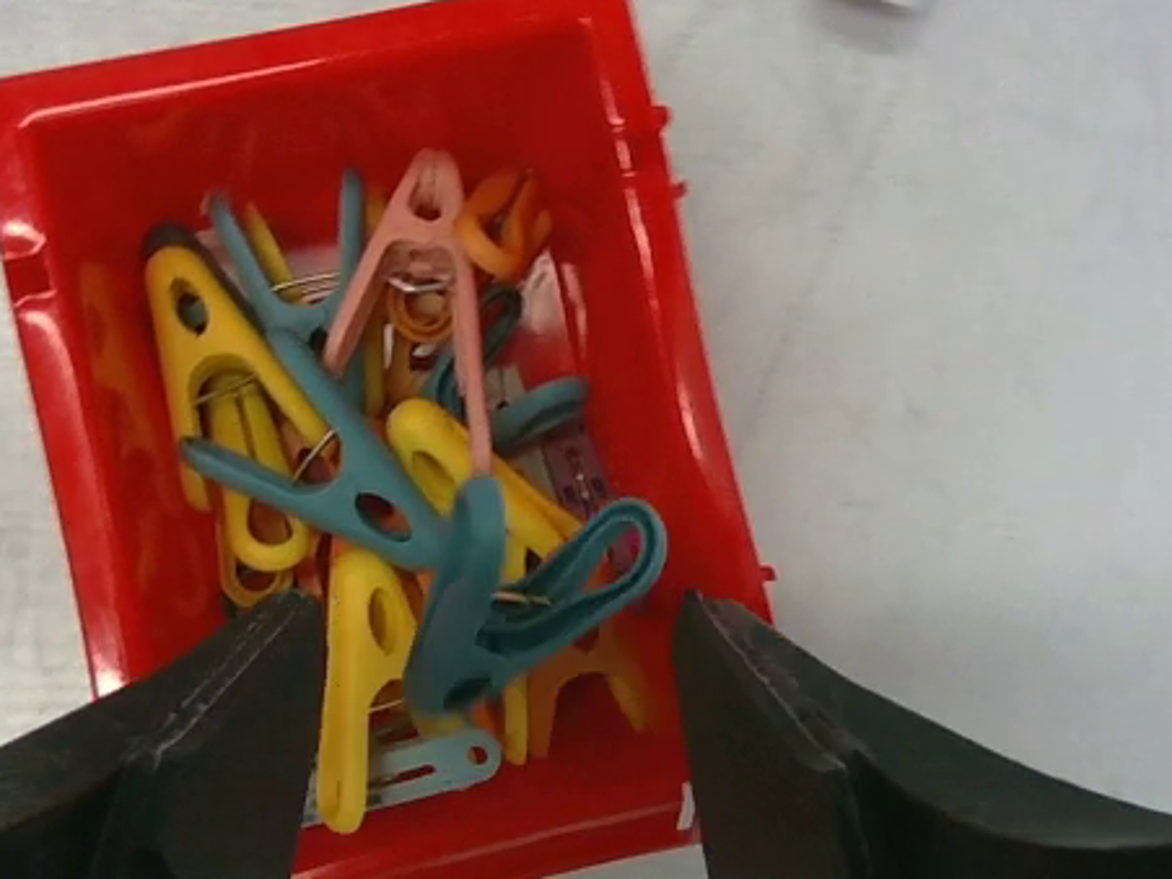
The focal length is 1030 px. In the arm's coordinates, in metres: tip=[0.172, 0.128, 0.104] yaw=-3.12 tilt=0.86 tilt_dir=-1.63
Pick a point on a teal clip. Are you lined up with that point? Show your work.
Teal clip: pixel (369, 478)
Going straight down, the gripper lands at: (464, 575)
Gap right in the image ≈ -0.019 m
Gap up in the image ≈ 0.017 m
Image right, in the arm's axes = (cos(yaw), sin(yaw)) = (cos(-3.12), sin(-3.12)) = (-1.000, -0.022)
Image up, in the arm's axes = (-sin(yaw), cos(yaw)) = (0.022, -1.000)
Move = gap right · image right + gap up · image up = -0.019 · (-1.000, -0.022) + 0.017 · (0.022, -1.000) = (0.019, -0.017) m
Target = tip + move = (0.172, 0.128) + (0.019, -0.017) = (0.191, 0.111) m
Length of the move = √(0.019² + (-0.017)²) = 0.025 m
Lined up (within 0.02 m)? 0.025 ≥ 0.02, so no
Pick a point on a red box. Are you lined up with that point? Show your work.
Red box: pixel (514, 76)
Going straight down, the gripper lands at: (464, 575)
Gap right in the image ≈ 0.009 m
Gap up in the image ≈ 0.095 m
Image right, in the arm's axes = (cos(yaw), sin(yaw)) = (cos(-3.12), sin(-3.12)) = (-1.000, -0.022)
Image up, in the arm's axes = (-sin(yaw), cos(yaw)) = (0.022, -1.000)
Move = gap right · image right + gap up · image up = 0.009 · (-1.000, -0.022) + 0.095 · (0.022, -1.000) = (-0.007, -0.095) m
Target = tip + move = (0.172, 0.128) + (-0.007, -0.095) = (0.165, 0.033) m
Length of the move = √((-0.007)² + (-0.095)²) = 0.095 m
Lined up (within 0.02 m)? 0.095 ≥ 0.02, so no
